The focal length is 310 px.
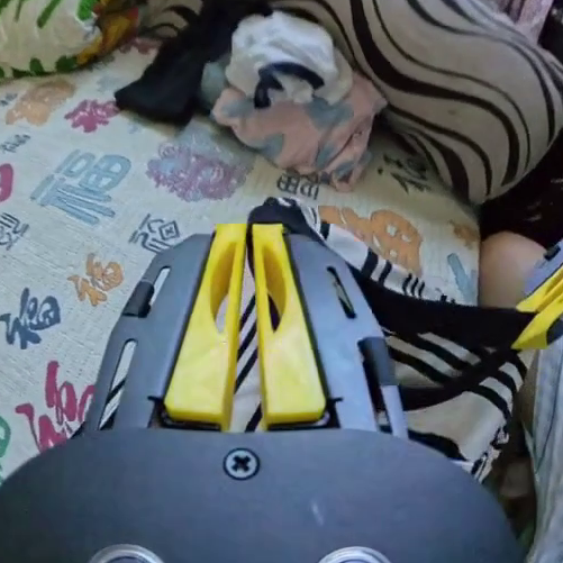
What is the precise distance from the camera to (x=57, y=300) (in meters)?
0.35

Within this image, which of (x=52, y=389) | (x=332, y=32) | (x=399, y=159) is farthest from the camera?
(x=399, y=159)

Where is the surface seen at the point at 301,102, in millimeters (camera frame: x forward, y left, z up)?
(434, -35, 271)

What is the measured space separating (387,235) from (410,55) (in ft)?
0.92

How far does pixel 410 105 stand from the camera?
1.426 feet

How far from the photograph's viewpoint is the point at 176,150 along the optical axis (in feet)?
1.59

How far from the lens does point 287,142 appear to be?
1.542 ft

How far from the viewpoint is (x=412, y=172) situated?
0.54 m

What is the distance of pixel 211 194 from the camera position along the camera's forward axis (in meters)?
0.46

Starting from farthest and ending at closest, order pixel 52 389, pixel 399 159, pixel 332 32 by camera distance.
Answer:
pixel 399 159, pixel 332 32, pixel 52 389

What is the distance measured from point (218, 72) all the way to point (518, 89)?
0.52 m

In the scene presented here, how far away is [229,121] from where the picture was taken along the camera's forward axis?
18.90 inches

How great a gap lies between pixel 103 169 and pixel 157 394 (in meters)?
0.51

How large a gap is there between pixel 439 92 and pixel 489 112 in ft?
0.28

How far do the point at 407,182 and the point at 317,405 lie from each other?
53.9cm

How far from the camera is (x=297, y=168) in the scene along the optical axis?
1.612 ft

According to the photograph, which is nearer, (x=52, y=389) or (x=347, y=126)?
(x=52, y=389)

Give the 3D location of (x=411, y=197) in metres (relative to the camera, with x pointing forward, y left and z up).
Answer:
(0.508, -0.227, 0.136)

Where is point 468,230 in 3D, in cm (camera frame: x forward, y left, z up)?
(49.4, -32.4, 7.4)

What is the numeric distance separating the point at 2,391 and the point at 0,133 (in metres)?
0.55

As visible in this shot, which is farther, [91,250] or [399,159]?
[399,159]

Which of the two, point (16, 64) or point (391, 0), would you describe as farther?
point (16, 64)

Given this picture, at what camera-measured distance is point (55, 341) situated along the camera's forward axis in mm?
328
